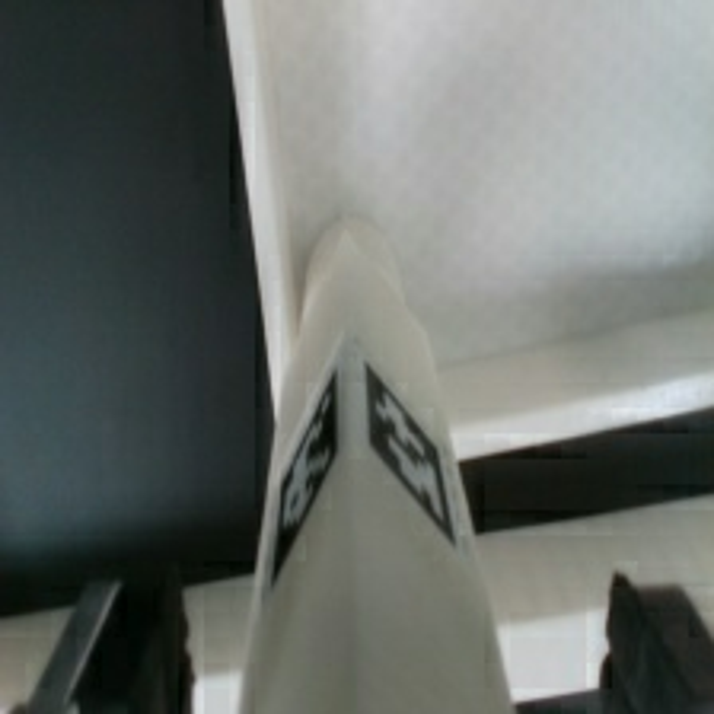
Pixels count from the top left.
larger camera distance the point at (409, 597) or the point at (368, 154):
The point at (368, 154)
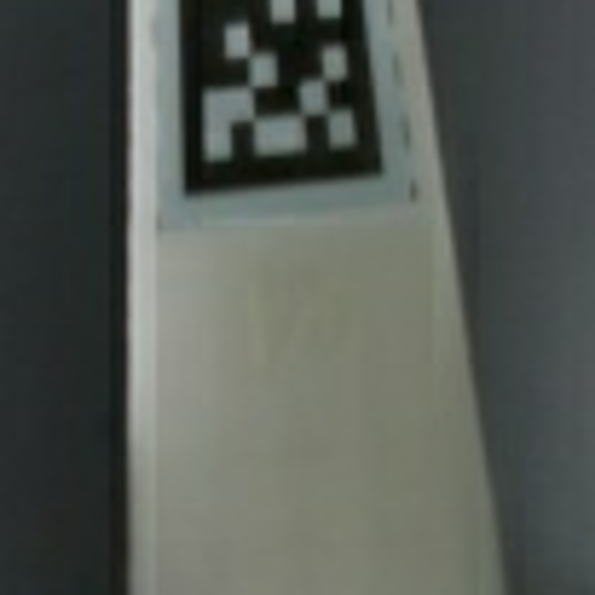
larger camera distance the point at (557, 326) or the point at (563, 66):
The point at (557, 326)
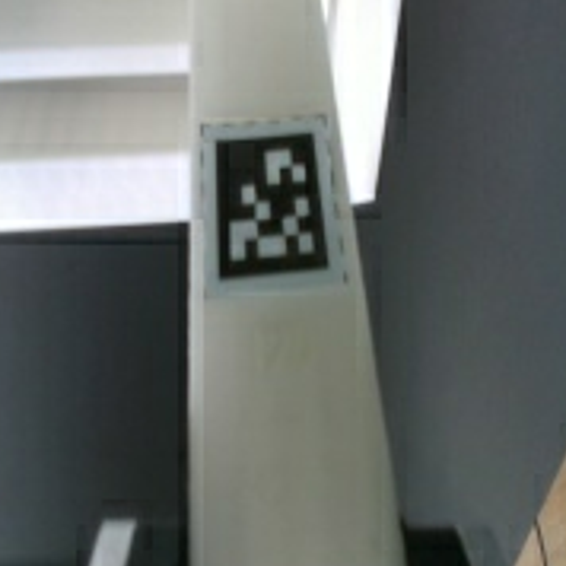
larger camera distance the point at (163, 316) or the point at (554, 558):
The point at (554, 558)
